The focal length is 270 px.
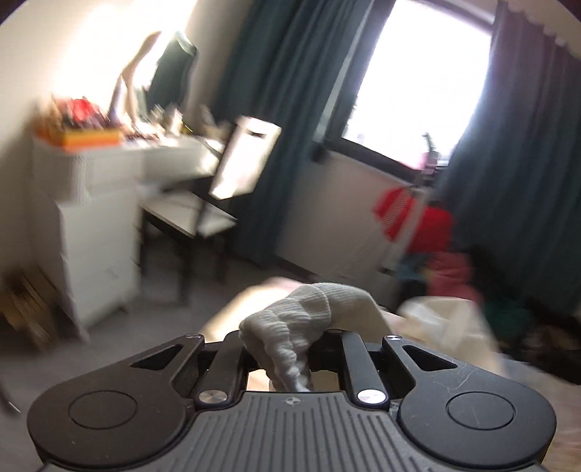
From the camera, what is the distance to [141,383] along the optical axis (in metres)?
0.060

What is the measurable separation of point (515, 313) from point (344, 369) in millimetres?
1522

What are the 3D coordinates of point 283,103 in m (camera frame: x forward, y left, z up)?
(1.519, 0.065, 0.940)

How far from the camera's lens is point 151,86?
107.4 cm

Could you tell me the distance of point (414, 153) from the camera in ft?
4.953

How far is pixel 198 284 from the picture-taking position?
154.1 centimetres

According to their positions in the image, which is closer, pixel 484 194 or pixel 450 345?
pixel 450 345

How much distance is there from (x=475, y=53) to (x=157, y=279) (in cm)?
246.4

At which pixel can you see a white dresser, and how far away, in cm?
(94, 232), 77.7 cm

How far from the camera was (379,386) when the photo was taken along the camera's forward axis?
0.064 m

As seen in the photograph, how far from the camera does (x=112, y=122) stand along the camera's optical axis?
0.747 m

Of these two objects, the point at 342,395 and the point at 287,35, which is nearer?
the point at 342,395

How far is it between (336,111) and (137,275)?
152.4 centimetres

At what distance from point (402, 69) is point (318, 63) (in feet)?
1.816

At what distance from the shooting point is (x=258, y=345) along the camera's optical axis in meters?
0.089

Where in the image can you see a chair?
[217,203]

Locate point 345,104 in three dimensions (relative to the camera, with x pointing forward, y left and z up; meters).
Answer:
(1.569, -0.340, 0.982)

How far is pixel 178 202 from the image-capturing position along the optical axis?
139.5cm

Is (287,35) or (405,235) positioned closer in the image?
(405,235)
